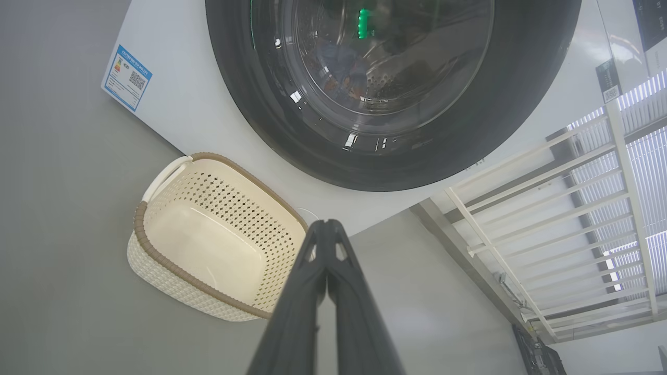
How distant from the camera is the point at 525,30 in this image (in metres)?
0.293

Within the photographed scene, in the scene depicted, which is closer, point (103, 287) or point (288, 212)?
point (103, 287)

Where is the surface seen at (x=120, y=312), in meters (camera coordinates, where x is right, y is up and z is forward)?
(-0.302, -0.182, 0.349)

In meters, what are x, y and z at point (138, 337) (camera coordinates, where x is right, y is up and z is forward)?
(-0.276, -0.217, 0.350)

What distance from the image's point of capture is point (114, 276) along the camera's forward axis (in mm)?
366

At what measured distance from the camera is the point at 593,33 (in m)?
0.298

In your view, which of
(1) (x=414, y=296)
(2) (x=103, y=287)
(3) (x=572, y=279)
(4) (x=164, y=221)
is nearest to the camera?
(2) (x=103, y=287)

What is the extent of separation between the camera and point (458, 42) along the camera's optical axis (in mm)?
341

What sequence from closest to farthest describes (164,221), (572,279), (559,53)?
(559,53), (164,221), (572,279)

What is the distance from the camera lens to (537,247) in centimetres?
163.3

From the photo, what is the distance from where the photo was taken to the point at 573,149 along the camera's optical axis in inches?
50.10

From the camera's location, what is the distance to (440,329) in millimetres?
1040

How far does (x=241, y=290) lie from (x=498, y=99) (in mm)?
539

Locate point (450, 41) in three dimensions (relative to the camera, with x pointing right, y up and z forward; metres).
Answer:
(0.163, 0.199, 0.346)

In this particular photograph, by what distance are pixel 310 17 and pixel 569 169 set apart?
163.1 centimetres

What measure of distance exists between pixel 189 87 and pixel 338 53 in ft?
0.853

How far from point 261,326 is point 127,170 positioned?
1.256 feet

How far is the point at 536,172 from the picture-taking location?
138.6 cm

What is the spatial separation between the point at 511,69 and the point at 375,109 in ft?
0.639

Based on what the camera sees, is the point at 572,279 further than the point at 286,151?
Yes

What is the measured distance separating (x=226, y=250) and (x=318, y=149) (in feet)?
0.948

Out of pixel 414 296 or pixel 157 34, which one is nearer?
pixel 157 34

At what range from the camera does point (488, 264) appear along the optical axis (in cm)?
188.2
